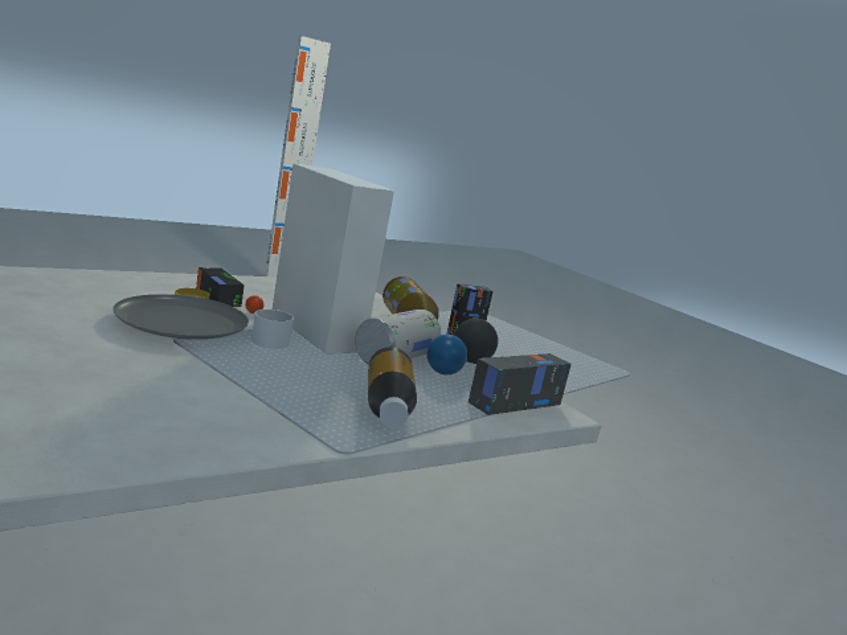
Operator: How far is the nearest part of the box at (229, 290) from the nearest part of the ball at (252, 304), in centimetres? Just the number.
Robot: 2
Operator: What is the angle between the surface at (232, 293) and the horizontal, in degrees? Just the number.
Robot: 90
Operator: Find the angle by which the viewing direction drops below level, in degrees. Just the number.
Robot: 15
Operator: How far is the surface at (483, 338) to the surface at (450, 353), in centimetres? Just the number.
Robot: 9
